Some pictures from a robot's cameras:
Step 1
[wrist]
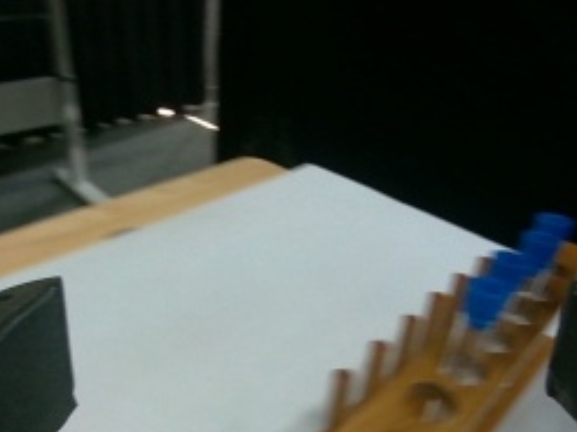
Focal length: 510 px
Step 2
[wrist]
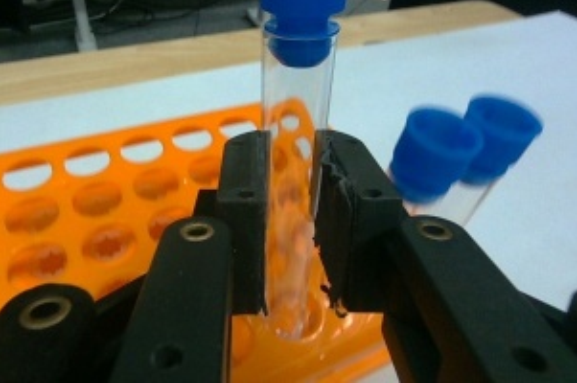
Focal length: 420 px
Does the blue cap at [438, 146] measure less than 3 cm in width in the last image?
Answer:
Yes.
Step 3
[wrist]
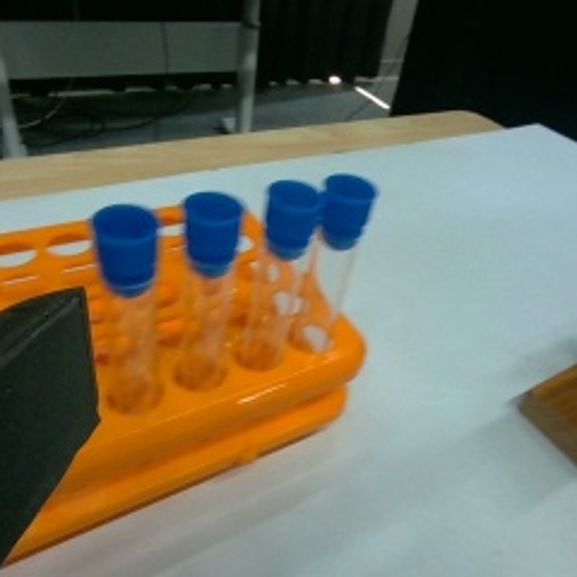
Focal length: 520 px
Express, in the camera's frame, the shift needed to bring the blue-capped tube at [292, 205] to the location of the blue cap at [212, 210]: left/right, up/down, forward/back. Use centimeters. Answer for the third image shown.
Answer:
left by 2.0, then down by 0.3, then back by 0.8
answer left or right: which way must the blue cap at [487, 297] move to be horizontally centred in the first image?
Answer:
left
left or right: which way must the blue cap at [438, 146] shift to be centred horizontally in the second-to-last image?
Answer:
left
